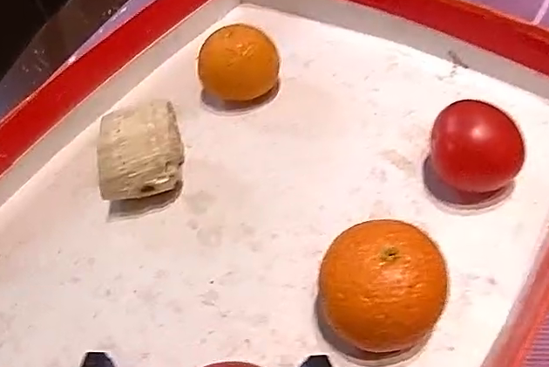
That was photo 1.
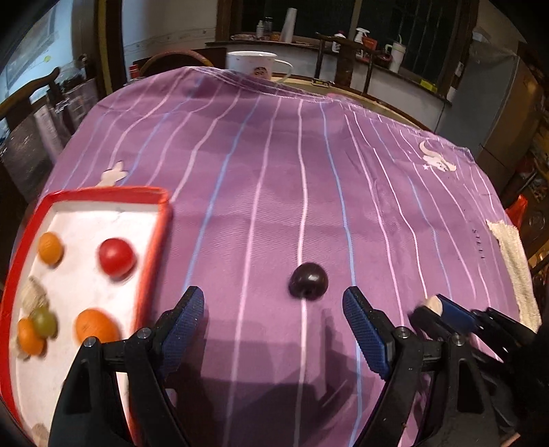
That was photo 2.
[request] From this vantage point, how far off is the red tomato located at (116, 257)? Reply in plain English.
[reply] Close to 5in.
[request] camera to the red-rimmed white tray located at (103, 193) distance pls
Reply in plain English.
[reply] 6in, roughly.
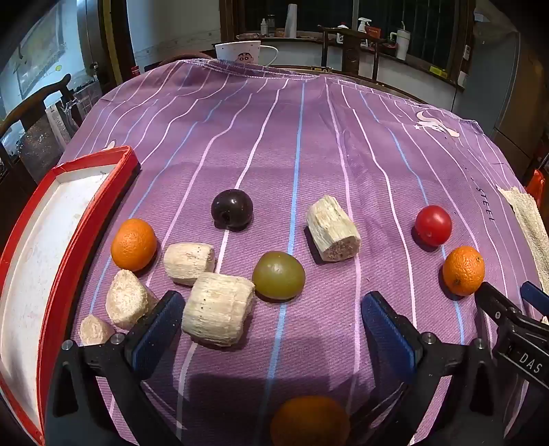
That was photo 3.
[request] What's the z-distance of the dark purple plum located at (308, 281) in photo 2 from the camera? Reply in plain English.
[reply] Depth: 6in.
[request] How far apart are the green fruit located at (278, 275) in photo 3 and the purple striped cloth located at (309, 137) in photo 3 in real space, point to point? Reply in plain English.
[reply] Looks like 7in.
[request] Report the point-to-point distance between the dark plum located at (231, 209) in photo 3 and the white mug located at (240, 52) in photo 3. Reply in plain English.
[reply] Just about 16in.
